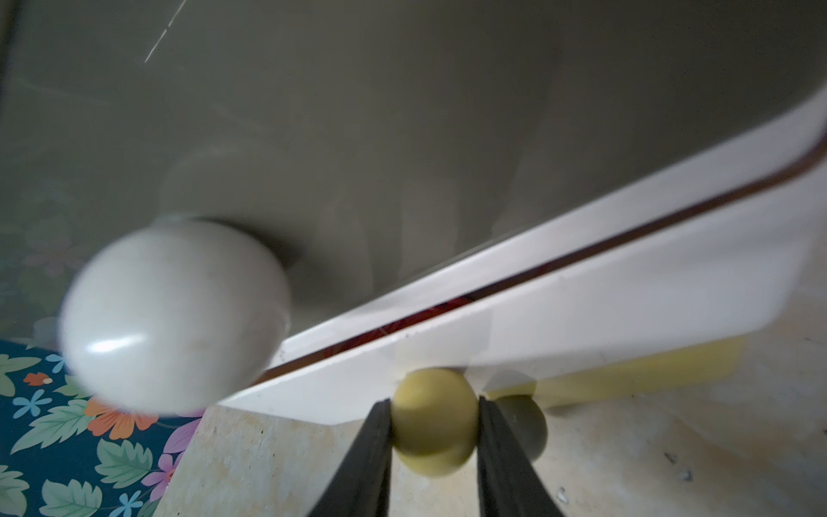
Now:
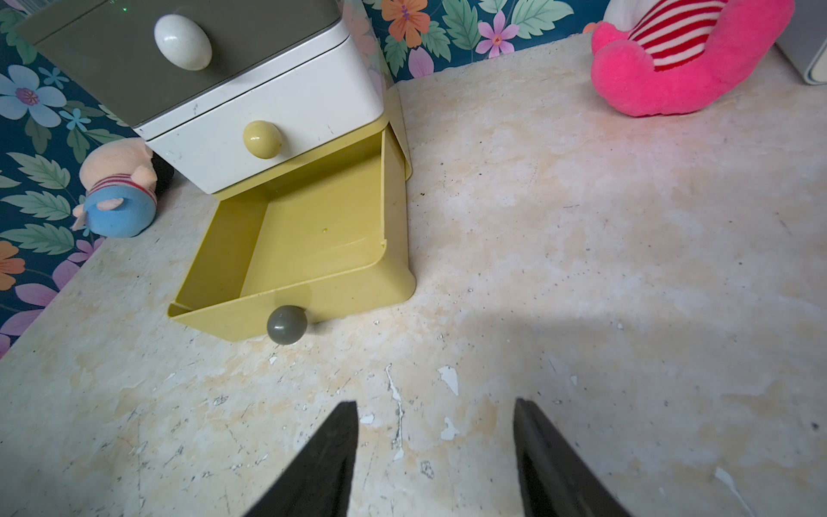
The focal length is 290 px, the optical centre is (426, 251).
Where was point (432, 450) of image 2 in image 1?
out of view
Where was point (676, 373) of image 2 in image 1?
out of view
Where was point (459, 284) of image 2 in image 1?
out of view
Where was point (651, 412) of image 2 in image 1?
out of view
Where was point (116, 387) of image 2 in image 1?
out of view
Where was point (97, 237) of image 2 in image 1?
hidden
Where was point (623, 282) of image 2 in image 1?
out of view
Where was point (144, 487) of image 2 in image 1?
out of view
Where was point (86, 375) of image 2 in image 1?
out of view
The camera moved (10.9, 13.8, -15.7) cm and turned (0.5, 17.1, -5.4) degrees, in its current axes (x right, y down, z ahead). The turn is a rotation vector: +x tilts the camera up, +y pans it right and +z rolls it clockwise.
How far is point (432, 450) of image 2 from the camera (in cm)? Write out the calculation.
Match in image 1: out of view, so can't triangulate
Depth by eye ~ 17.9 cm
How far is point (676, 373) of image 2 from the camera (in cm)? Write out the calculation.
Match in image 1: out of view, so can't triangulate
Depth by eye ~ 16.1 cm
